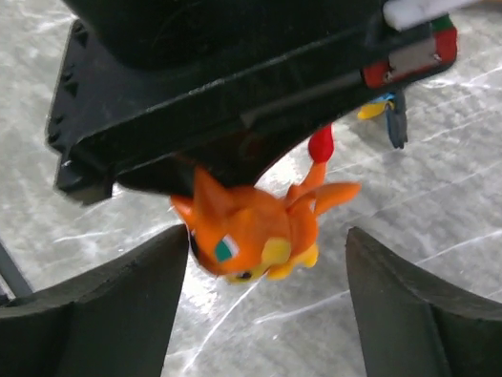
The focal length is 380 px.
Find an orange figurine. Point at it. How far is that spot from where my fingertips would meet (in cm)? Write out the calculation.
Where the fingertips would meet: pixel (263, 235), depth ≈ 14.9 cm
Orange figurine: pixel (252, 233), depth ≈ 13.4 cm
Ahead = object depth − fingertip depth = 13.4 − 14.9 = -1.5 cm
Right of the fingertips ≈ -0.4 cm
Down from the fingertips ≈ -0.3 cm
Total distance = √(ahead² + right² + down²) = √((-1.5)² + (-0.4)² + (-0.3)²) = 1.6 cm
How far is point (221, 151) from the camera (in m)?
0.13
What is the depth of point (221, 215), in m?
0.13
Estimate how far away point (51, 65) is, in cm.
30.0
